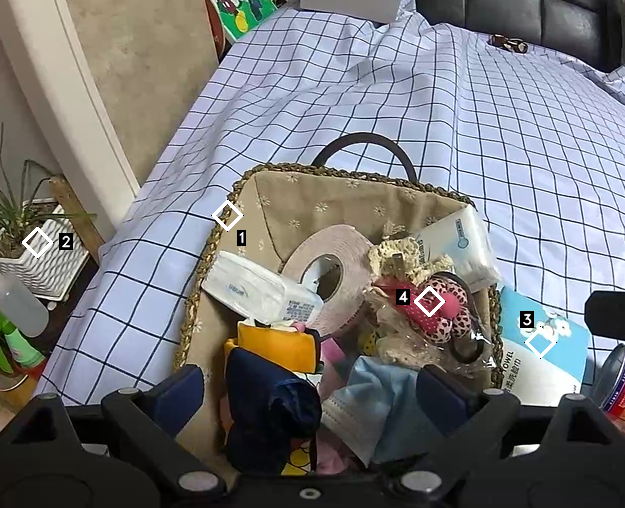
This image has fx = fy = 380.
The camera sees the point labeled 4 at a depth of 19.7 cm.
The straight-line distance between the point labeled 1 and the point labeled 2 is 37.2 cm.
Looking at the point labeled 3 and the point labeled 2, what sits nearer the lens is the point labeled 3.
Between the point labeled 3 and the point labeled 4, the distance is 13.9 cm.
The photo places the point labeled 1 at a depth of 25.1 cm.
